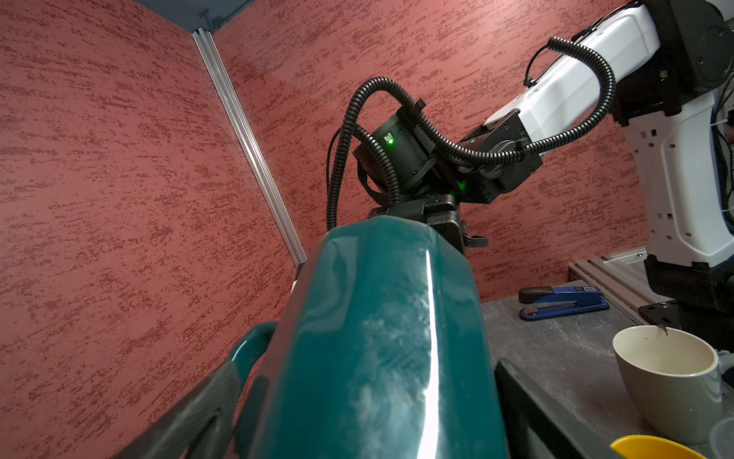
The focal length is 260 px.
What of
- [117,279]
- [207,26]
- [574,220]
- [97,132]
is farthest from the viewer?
[207,26]

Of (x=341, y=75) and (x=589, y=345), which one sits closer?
(x=589, y=345)

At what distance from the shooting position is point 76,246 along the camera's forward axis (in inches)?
14.07

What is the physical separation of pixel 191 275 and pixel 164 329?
0.104 meters

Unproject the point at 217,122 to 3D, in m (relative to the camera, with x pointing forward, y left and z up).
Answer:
(0.703, 0.402, 0.268)

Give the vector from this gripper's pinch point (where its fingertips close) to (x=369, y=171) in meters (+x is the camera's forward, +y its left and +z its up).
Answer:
(0.152, -0.005, 0.101)

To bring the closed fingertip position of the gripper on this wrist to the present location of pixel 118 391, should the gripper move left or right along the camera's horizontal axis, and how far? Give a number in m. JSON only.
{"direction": "left", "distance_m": 0.339}

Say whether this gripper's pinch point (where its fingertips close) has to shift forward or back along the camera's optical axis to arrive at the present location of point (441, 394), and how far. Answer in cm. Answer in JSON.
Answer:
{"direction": "back", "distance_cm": 3.7}

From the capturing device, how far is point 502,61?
23.83 inches

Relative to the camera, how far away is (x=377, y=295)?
2.96 inches

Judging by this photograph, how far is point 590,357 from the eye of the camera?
0.438 m

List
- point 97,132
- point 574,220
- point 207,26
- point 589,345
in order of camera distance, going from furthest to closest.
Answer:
point 207,26 > point 574,220 > point 589,345 > point 97,132

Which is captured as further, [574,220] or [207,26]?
[207,26]

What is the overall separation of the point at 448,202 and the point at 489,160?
8.6cm

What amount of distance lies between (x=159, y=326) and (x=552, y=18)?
96.4 centimetres

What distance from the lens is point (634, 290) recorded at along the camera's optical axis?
525mm

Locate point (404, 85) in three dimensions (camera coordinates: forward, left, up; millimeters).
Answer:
(665, -104, 343)

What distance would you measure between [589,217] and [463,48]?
50.1 cm

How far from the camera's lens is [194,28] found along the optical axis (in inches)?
27.83

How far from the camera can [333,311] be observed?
7.4 centimetres

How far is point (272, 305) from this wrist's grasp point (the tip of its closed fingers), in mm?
655

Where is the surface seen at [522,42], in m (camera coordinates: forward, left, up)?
(0.589, -0.363, 0.397)

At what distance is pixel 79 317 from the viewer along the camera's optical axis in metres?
0.340

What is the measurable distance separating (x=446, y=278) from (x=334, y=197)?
0.499 ft

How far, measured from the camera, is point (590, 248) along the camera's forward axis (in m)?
0.663

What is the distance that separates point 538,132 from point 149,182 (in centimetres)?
61.1
